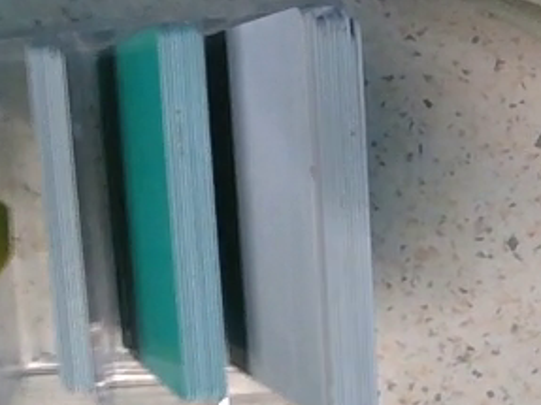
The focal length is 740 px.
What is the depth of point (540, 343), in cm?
22.4
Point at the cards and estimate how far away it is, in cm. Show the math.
Pixel: (168, 211)
Opposite edges: (156, 30), (183, 398)
Apparent size = √((183 - 156)² + (398 - 30)²) = 369 px
Physical size ≈ 8.3 cm
Depth = focal length × physical size / apparent size = 740 × 8.3 / 369 = 16.6 cm
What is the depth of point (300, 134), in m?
0.144
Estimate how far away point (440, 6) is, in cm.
21.5
